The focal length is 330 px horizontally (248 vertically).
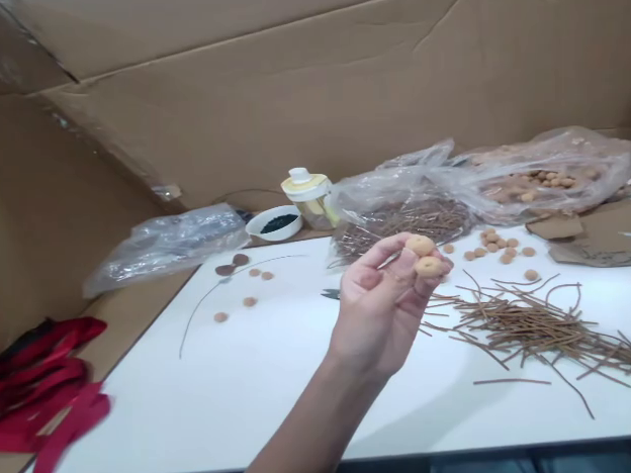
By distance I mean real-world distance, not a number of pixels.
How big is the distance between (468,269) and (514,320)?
118mm

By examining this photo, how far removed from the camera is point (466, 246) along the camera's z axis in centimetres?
48.6

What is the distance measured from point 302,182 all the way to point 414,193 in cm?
21.6

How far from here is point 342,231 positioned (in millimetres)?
580

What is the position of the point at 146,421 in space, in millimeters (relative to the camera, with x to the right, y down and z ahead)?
(-181, 279, 484)

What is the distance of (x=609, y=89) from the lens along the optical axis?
0.458 meters

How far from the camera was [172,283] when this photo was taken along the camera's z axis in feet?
2.423

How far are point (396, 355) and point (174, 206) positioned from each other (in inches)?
30.50

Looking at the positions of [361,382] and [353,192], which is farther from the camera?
[353,192]

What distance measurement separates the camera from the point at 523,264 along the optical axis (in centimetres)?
41.0

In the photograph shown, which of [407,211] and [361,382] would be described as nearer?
[361,382]

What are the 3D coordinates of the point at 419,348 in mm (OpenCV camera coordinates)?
(123, 176, 392)

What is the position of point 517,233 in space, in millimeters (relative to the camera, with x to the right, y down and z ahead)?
(311, -2, 455)

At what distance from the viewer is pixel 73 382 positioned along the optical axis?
0.592 meters

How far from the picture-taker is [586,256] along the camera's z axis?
14.69 inches

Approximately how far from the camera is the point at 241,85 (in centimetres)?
68.1

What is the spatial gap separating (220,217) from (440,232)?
0.503 m

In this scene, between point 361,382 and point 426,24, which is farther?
point 426,24

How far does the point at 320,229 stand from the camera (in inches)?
27.86

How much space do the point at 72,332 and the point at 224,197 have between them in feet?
1.350

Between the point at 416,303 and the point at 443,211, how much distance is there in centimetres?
34.6
